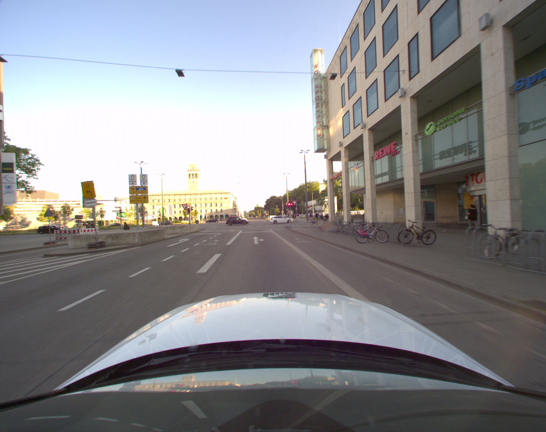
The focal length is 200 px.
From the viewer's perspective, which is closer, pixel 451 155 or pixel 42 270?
pixel 42 270

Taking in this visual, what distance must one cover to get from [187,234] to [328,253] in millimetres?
15526

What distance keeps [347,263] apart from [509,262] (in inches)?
158

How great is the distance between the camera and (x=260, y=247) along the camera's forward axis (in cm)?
1025

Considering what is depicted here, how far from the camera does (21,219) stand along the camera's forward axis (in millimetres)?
68229

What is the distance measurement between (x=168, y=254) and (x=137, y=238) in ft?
15.4

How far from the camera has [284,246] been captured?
10431 millimetres

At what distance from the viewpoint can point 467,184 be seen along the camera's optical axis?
52.5ft

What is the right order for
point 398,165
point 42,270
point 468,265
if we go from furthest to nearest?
point 398,165 > point 42,270 > point 468,265

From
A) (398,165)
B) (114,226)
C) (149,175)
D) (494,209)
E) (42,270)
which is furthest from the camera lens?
(114,226)

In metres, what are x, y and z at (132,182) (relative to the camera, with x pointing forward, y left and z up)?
(17.09, 12.08, 2.62)

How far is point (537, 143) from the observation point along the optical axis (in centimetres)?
1009

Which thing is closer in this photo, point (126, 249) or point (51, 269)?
point (51, 269)

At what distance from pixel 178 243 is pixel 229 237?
14.7 ft

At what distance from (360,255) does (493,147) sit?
318 inches

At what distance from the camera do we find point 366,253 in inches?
297

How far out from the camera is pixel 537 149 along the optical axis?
1011 centimetres

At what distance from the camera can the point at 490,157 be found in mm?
9273

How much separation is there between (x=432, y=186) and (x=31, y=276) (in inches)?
1162

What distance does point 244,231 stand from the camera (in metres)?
22.5

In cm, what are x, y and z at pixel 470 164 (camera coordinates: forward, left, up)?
(1358, -1288, 329)

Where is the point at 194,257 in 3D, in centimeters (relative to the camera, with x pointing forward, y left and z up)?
(793, 321, -164)

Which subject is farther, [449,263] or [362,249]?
[362,249]
